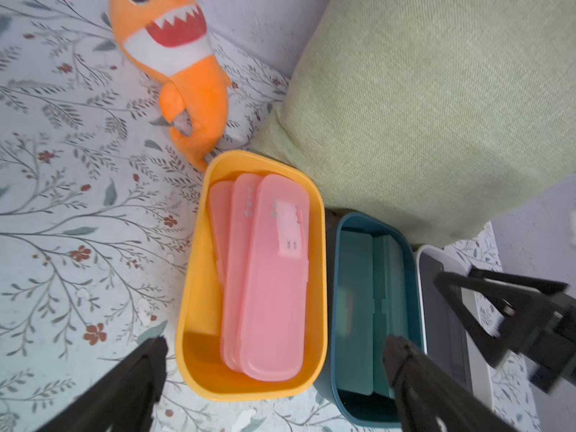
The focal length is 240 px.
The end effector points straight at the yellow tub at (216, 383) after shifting 6 centimetres to the left and 14 centimetres down.
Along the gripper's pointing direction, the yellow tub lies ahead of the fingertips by 7 centimetres.
